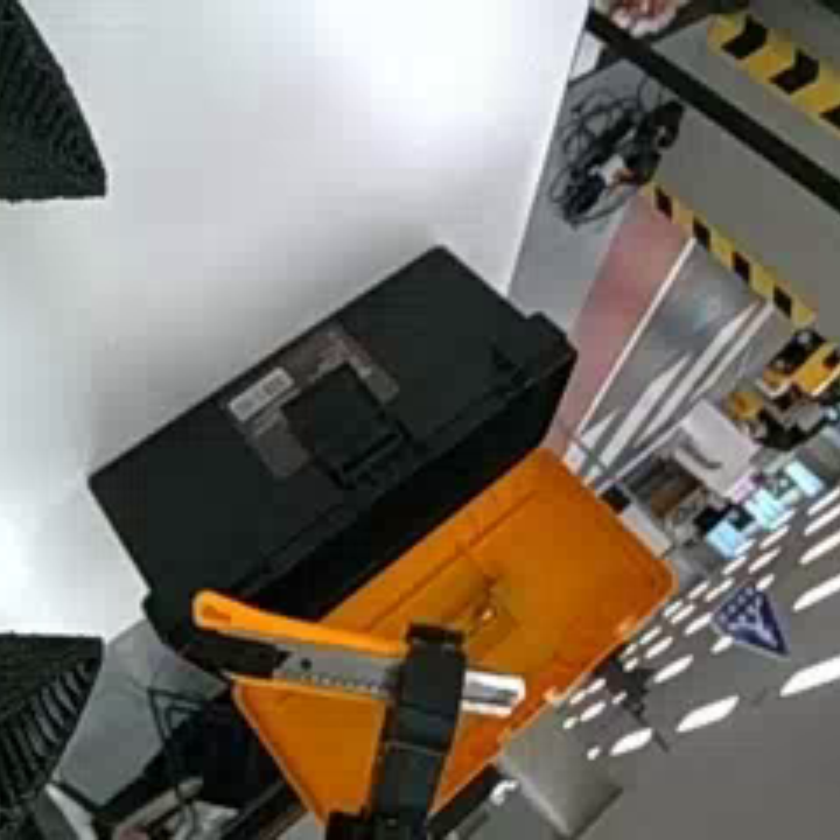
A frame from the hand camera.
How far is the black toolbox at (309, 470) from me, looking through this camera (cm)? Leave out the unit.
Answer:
52.3
